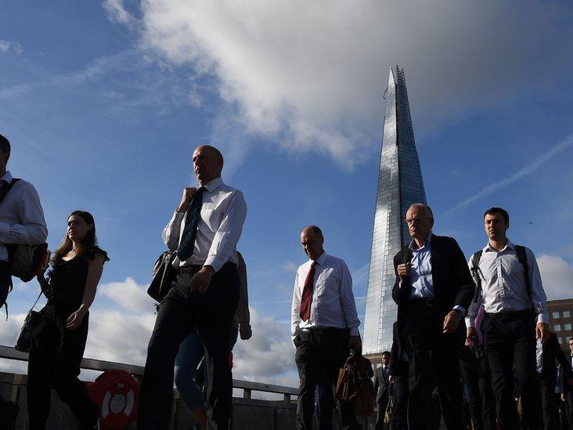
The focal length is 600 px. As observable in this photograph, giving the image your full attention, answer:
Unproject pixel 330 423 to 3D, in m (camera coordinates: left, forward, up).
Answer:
(-0.46, 6.21, -2.15)

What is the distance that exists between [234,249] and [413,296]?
1.98 meters

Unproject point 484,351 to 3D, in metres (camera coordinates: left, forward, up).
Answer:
(-1.95, 5.86, -1.34)

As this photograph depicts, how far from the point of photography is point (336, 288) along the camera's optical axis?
6.63m

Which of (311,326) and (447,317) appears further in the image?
(311,326)

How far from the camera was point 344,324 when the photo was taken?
6.49m

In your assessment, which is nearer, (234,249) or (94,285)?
(234,249)

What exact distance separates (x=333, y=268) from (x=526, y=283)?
2056mm

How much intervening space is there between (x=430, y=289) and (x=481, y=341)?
159cm

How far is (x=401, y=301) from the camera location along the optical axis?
18.0ft

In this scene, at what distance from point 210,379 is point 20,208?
1907 millimetres

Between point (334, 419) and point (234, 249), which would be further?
point (334, 419)

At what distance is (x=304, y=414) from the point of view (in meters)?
5.93

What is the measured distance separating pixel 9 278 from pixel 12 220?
17.3 inches

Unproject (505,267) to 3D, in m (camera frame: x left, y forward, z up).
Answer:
(-2.16, 5.86, -0.52)

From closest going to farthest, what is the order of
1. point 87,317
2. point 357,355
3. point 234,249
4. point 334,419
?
point 234,249
point 87,317
point 357,355
point 334,419

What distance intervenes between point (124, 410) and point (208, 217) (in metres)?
3.66

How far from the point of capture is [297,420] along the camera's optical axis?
19.9 ft

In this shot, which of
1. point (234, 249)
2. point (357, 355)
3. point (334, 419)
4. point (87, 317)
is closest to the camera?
point (234, 249)

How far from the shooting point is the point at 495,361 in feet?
18.3

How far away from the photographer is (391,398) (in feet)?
37.8

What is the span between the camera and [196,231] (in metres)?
4.40

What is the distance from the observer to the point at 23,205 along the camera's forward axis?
458 cm
